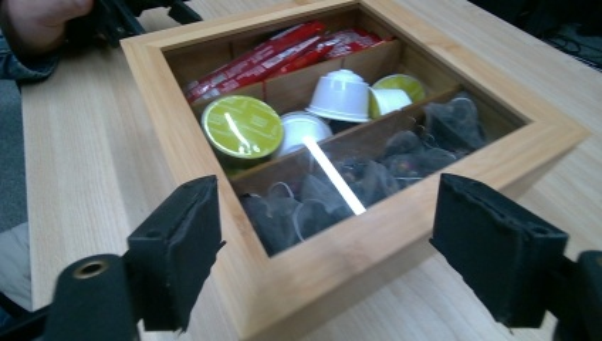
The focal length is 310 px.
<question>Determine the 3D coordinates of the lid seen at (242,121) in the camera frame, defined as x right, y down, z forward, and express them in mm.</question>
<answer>(-39, -32, 204)</answer>
